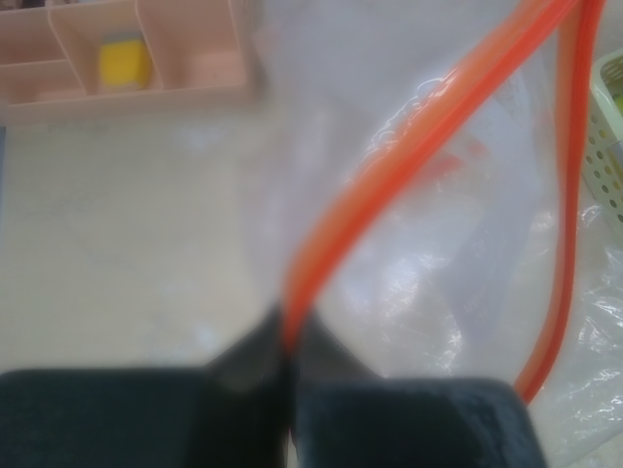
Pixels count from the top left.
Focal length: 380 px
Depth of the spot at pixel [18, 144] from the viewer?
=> 419 mm.
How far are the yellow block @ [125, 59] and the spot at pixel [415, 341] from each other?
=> 385 mm.
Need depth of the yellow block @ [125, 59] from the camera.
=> 360 mm.
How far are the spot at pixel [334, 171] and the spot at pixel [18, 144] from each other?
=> 355 mm.
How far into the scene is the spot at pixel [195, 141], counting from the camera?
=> 400 mm.
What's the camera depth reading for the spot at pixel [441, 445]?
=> 29 mm.
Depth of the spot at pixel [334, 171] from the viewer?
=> 384 mm.
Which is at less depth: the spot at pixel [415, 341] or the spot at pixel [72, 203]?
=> The spot at pixel [415, 341].
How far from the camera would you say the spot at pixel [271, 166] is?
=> 390 mm.
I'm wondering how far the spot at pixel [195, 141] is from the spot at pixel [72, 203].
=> 151 mm.
